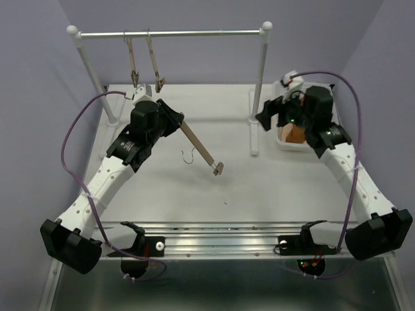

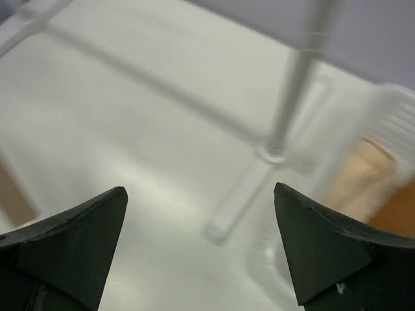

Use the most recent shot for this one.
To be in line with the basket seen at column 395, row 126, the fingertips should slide 31.3 centimeters to the right.
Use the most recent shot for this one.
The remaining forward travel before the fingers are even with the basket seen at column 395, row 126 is 22.3 centimeters.
